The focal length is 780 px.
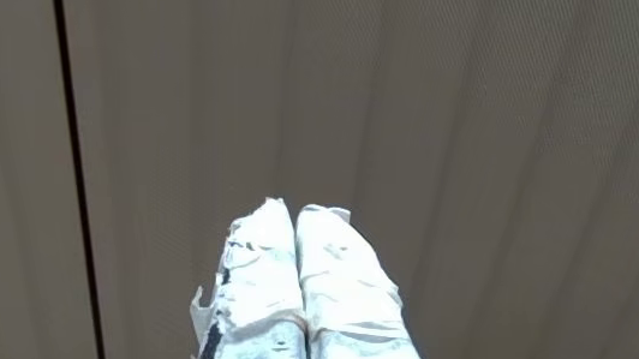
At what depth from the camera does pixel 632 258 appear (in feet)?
1.600

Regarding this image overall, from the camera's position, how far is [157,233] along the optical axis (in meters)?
0.452

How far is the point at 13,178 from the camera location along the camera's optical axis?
0.422m

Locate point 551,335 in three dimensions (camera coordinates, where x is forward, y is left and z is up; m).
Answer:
(0.524, -0.151, -0.103)

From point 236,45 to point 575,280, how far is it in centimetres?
25.7

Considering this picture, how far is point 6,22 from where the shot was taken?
14.56 inches

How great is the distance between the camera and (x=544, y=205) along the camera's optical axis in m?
0.460

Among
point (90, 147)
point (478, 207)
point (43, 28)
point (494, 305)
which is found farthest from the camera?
point (494, 305)

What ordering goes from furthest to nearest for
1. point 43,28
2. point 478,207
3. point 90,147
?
point 478,207 → point 90,147 → point 43,28

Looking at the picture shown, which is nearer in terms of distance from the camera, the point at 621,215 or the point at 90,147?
the point at 90,147

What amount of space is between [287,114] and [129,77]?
82 mm

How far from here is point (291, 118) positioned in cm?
41.3

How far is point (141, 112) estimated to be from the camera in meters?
0.404

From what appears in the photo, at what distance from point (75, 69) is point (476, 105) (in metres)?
0.202

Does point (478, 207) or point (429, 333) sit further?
point (429, 333)

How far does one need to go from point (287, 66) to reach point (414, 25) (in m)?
0.063

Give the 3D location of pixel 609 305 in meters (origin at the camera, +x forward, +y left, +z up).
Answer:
(0.511, -0.181, -0.081)

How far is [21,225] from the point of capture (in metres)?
0.441

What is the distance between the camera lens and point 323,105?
1.348 feet

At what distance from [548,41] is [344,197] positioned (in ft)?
0.424

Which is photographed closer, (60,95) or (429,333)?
(60,95)

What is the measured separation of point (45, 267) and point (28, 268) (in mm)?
10

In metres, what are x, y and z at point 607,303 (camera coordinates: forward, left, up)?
(0.509, -0.179, -0.079)
